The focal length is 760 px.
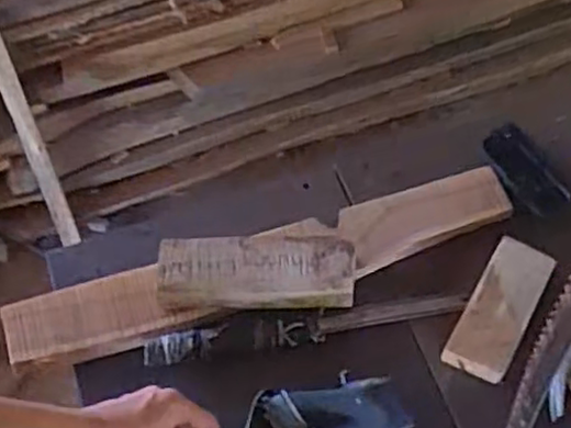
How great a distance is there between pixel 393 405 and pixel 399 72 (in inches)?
40.38

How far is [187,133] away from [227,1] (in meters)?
0.270

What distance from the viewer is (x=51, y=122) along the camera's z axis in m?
1.501

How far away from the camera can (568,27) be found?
158.0 cm

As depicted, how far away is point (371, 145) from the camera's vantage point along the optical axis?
5.390 ft

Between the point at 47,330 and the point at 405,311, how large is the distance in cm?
34.7

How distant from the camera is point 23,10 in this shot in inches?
57.33

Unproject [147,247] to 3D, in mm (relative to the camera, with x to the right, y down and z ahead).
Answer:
(-141, 35, 772)

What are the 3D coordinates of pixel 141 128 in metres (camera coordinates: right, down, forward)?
(-0.295, -0.171, 1.559)

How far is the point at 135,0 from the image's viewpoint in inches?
59.72

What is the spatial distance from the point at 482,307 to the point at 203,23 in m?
0.989

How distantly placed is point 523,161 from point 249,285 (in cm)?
33.3

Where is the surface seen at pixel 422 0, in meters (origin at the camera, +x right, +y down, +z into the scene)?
(0.268, -0.419, 1.562)

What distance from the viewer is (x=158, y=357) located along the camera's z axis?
0.706 m

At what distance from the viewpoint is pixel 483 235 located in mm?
779

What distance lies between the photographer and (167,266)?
2.351ft

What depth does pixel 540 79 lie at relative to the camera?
163.6 centimetres

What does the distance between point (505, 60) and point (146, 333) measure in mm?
1126
